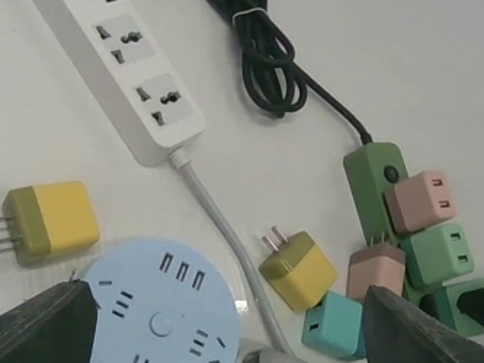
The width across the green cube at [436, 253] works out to 47 mm.
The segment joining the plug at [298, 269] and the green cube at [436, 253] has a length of 112 mm.
